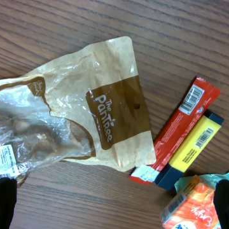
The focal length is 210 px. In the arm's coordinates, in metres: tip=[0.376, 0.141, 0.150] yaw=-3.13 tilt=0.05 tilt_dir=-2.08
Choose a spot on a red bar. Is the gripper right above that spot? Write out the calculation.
Red bar: pixel (182, 127)
Spot straight below the gripper: (114, 98)
Offset right in the picture ≈ 0.081 m
Offset up in the picture ≈ -0.038 m
Picture right, in the arm's axes = (cos(yaw), sin(yaw)) = (cos(-3.13), sin(-3.13)) = (-1.000, -0.012)
Picture up, in the arm's axes = (-sin(yaw), cos(yaw)) = (0.012, -1.000)
Move = offset right * picture right + offset up * picture up = 0.081 * (-1.000, -0.012) + (-0.038) * (0.012, -1.000) = (-0.081, 0.037) m
Goal = tip + move = (0.376, 0.141) + (-0.081, 0.037) = (0.295, 0.178) m
Length of the move = sqrt((-0.081)^2 + 0.037^2) = 0.089 m
Lined up (within 0.02 m)? 0.089 >= 0.02, so no
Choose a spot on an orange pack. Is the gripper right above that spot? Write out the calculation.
Orange pack: pixel (194, 203)
Spot straight below the gripper: (114, 98)
Offset right in the picture ≈ 0.096 m
Offset up in the picture ≈ -0.124 m
Picture right, in the arm's axes = (cos(yaw), sin(yaw)) = (cos(-3.13), sin(-3.13)) = (-1.000, -0.012)
Picture up, in the arm's axes = (-sin(yaw), cos(yaw)) = (0.012, -1.000)
Move = offset right * picture right + offset up * picture up = 0.096 * (-1.000, -0.012) + (-0.124) * (0.012, -1.000) = (-0.097, 0.123) m
Goal = tip + move = (0.376, 0.141) + (-0.097, 0.123) = (0.279, 0.264) m
Length of the move = sqrt((-0.097)^2 + 0.123^2) = 0.157 m
Lined up (within 0.02 m)? 0.157 >= 0.02, so no
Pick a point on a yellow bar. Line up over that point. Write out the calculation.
Yellow bar: pixel (194, 146)
Spot straight below the gripper: (114, 98)
Offset right in the picture ≈ 0.096 m
Offset up in the picture ≈ -0.061 m
Picture right, in the arm's axes = (cos(yaw), sin(yaw)) = (cos(-3.13), sin(-3.13)) = (-1.000, -0.012)
Picture up, in the arm's axes = (-sin(yaw), cos(yaw)) = (0.012, -1.000)
Move = offset right * picture right + offset up * picture up = 0.096 * (-1.000, -0.012) + (-0.061) * (0.012, -1.000) = (-0.097, 0.060) m
Goal = tip + move = (0.376, 0.141) + (-0.097, 0.060) = (0.279, 0.201) m
Length of the move = sqrt((-0.097)^2 + 0.060^2) = 0.114 m
Already lined up (within 0.02 m)? 0.114 >= 0.02, so no
